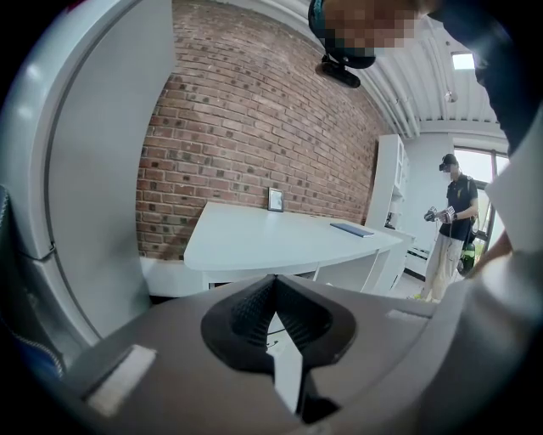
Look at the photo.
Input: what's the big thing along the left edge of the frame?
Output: It's a tall, pale grey cabinet-like unit with rounded edges, possibly a fridge.
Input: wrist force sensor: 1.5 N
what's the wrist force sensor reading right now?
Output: The wrist force sensor reads 1.5 N.
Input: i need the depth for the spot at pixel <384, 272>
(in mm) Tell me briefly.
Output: About 1114 mm.
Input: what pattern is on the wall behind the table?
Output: It has a reddish-brown brick pattern with lighter mortar lines.
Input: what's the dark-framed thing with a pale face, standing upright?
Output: It looks like a small picture frame or a tablet on a stand.
